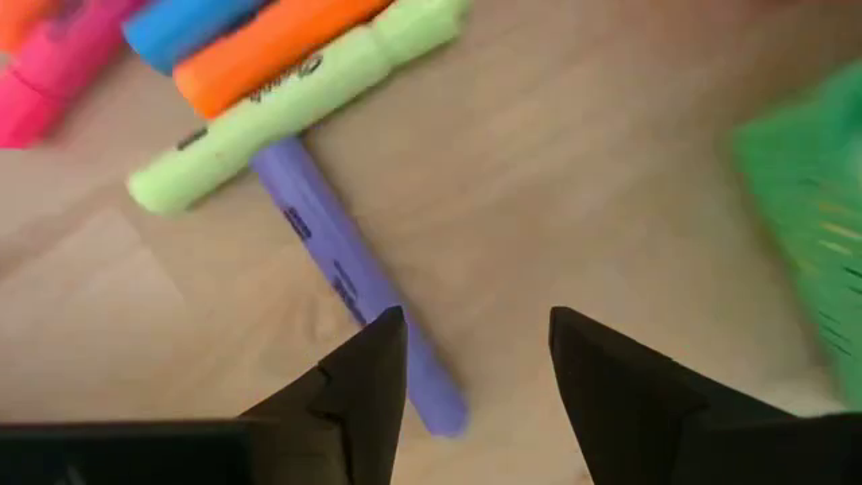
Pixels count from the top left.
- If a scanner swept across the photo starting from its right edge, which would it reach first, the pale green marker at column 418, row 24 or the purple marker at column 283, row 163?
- the pale green marker
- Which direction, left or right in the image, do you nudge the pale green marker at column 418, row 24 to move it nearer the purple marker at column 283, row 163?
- left
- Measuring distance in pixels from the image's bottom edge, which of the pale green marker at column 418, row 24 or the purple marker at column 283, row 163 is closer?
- the purple marker
